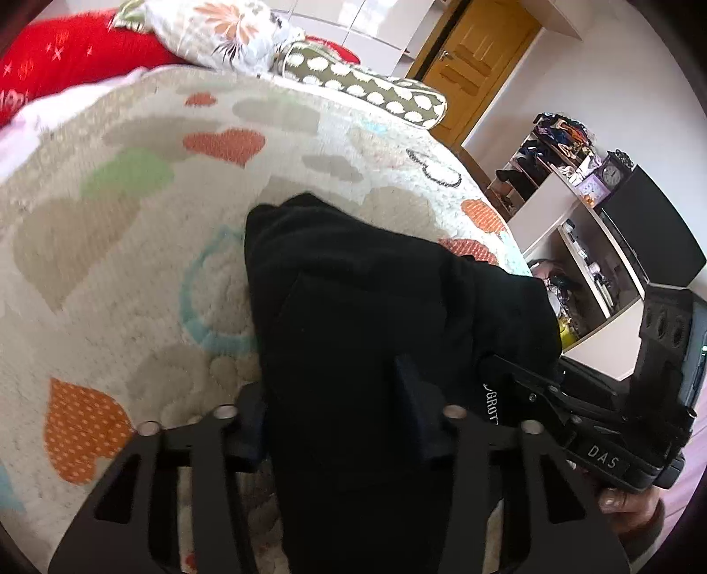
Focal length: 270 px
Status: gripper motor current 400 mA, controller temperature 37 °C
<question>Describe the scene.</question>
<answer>A bedroom is shown with a bed covered in a cream spread printed with hearts, and pillows at the far end. A black garment lies on the bed, with a gripper at the bottom of the view and another hand-held one at the right. Behind the bed are a wooden door, cluttered shelves and a dark screen.</answer>
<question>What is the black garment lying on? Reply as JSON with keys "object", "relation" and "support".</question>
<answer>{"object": "black garment", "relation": "on", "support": "bed"}</answer>
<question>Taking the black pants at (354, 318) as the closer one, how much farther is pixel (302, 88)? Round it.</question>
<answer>0.33 meters</answer>
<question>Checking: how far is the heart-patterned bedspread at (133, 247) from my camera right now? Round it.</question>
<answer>0.14 meters</answer>
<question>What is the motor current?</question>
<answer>The gripper motor current is 400 mA.</answer>
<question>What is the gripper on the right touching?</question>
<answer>It is touching the edge of a black garment.</answer>
